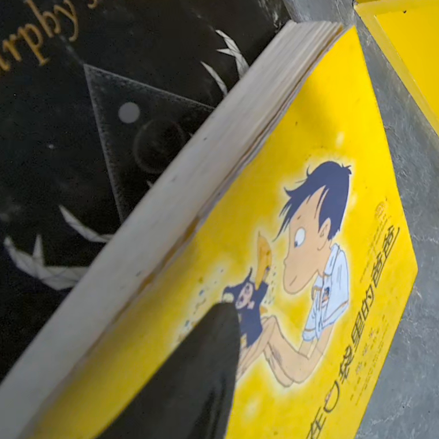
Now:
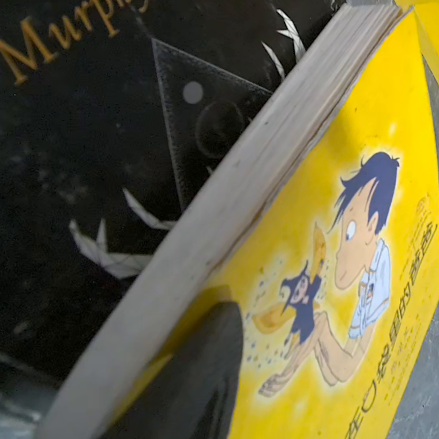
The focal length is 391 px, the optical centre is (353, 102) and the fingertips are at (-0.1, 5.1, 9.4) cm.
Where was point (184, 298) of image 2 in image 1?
[114, 307]
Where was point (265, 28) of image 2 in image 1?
[204, 48]
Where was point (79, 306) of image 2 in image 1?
[15, 317]
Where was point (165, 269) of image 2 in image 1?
[98, 280]
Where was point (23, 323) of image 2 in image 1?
out of view
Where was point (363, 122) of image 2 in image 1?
[306, 134]
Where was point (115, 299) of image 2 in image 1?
[50, 309]
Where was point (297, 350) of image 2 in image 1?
[244, 353]
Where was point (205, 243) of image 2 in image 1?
[138, 255]
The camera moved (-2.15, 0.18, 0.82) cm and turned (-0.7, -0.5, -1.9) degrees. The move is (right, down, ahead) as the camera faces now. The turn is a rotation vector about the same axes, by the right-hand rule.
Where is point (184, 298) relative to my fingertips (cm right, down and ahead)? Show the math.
In image 1: (114, 307)
Lens distortion: small
Without the rotation = (114, 307) rotated by (0.7, 0.5, 1.9) degrees = (114, 292)
Disparity in x = 114 - 184 = -70 px
Pixels from centre = 114 - 353 = -239 px
Depth = (focal length * move right - pixels from centre * move ahead) / disparity = (391 * (-2.15) - (-239) * 0.82) / (-70) = (-840.65 - (-195.98)) / (-70) = -644.67 / (-70) = 9.2 cm
Right of the camera ≈ -4.0 cm
Down from the camera ≈ 4.3 cm
Offset = (right, down, depth) - fingertips = (-4.0, 4.3, 9.2) - (-0.1, 5.1, 9.4) = (-3.9, -0.8, -0.2) cm
Between the fingers? maybe
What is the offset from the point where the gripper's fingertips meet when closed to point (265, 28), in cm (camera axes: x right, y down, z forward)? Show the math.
In image 1: (204, 48)
Lens distortion: small
Without the rotation = (204, 48) rotated by (0.7, 0.5, 1.9) degrees = (210, 38)
Disparity in x = 210 - 265 = -55 px
Pixels from centre = 210 - 353 = -143 px
Depth = (focal length * move right - pixels from centre * move ahead) / disparity = (391 * (-2.15) - (-143) * 0.82) / (-55) = (-840.65 - (-117.26)) / (-55) = -723.39 / (-55) = 13.2 cm
Right of the camera = (x - centre x) * depth / focal length = (265 - 353) * 13.2 / 391 = -3.0 cm
Down from the camera = (y - centre y) * depth / focal length = (28 - 102) * 13.2 / 391 = -2.5 cm
Offset = (right, down, depth) - fingertips = (-3.0, -2.5, 13.2) - (-0.1, 5.1, 9.4) = (-2.9, -7.6, 3.8) cm
Between the fingers? no
